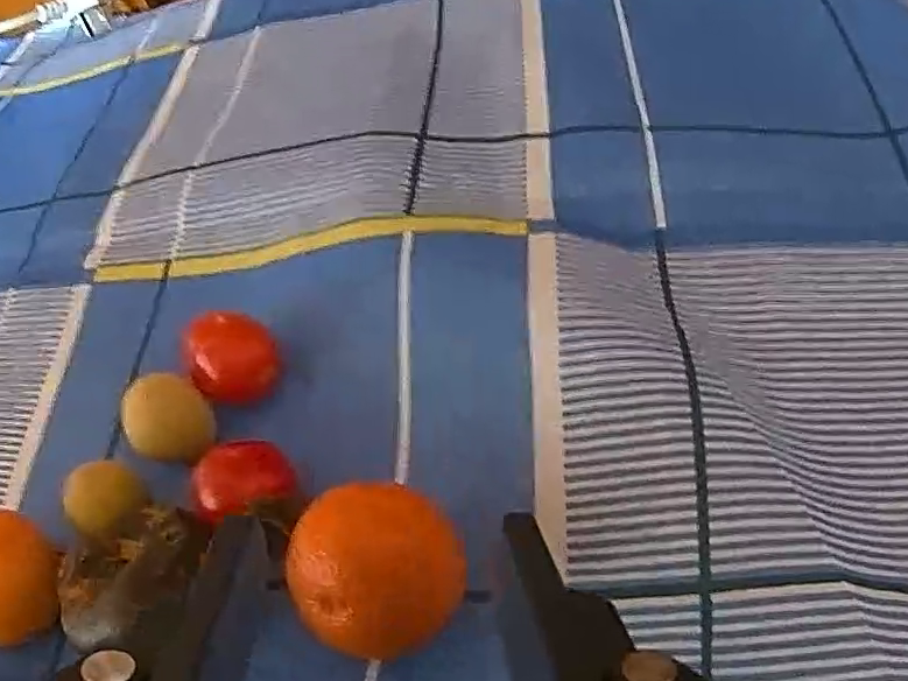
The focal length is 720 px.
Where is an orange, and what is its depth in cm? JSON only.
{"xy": [375, 560], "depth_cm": 13.8}
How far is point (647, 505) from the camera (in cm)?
15.0
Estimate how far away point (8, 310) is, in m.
0.26
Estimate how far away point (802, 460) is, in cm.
14.8
